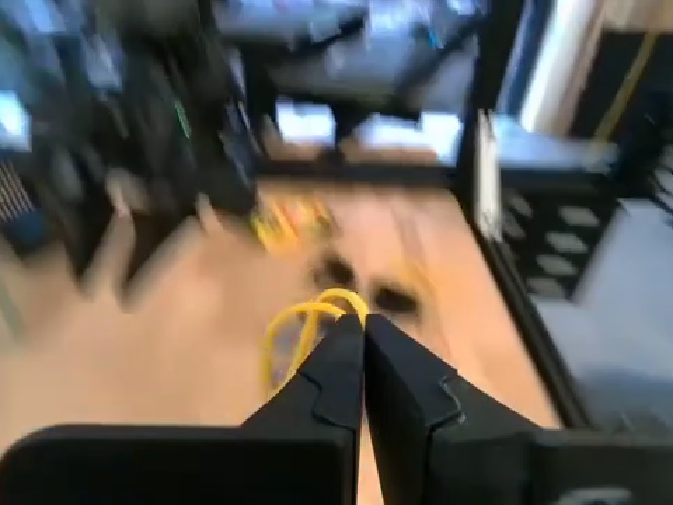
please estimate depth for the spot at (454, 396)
About 6.7 centimetres.
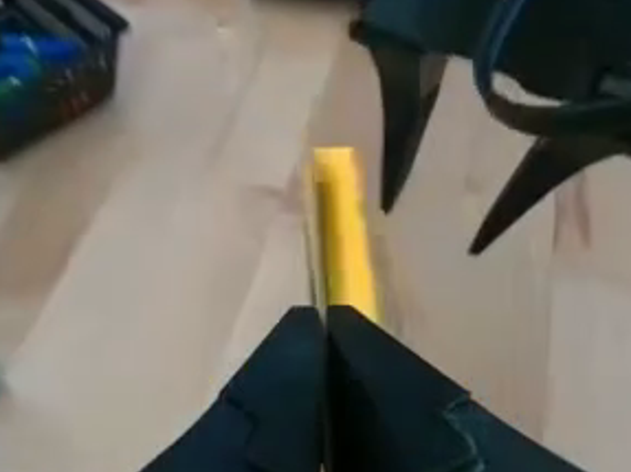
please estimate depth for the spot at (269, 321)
About 33.7 centimetres.
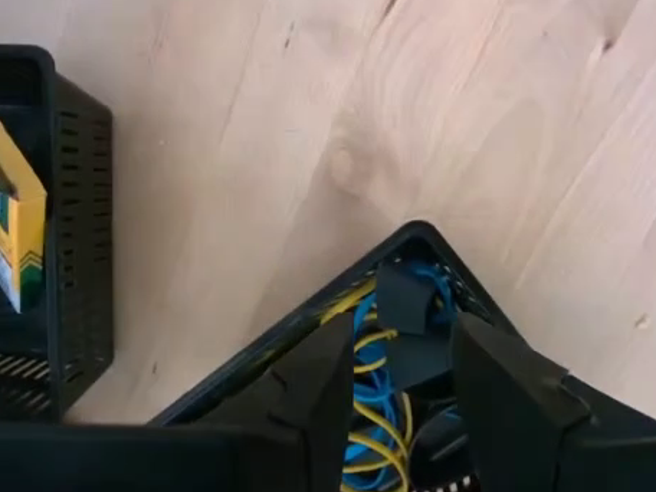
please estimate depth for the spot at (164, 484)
About 3.7 centimetres.
